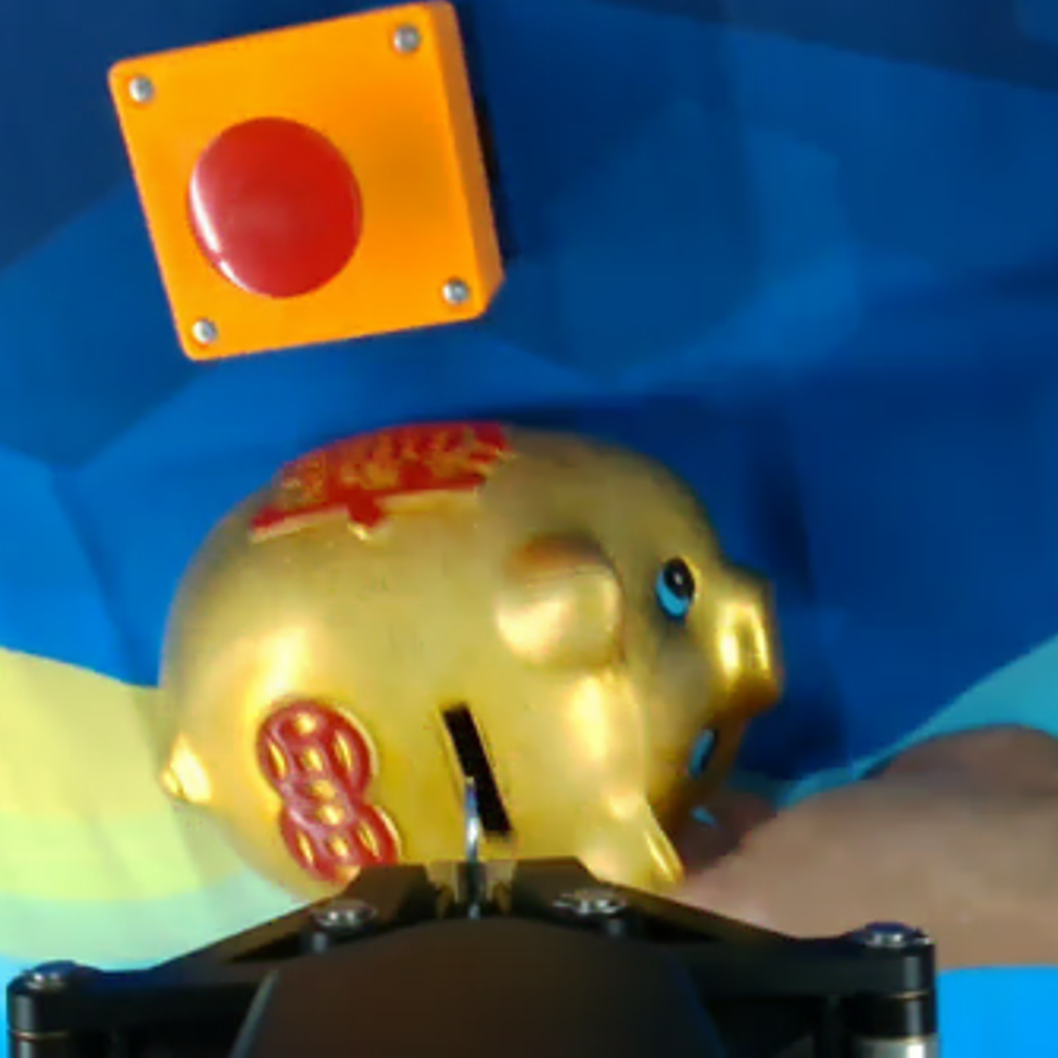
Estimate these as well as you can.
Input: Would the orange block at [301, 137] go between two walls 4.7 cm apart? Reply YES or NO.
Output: NO
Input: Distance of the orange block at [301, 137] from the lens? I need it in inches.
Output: approx. 12 in
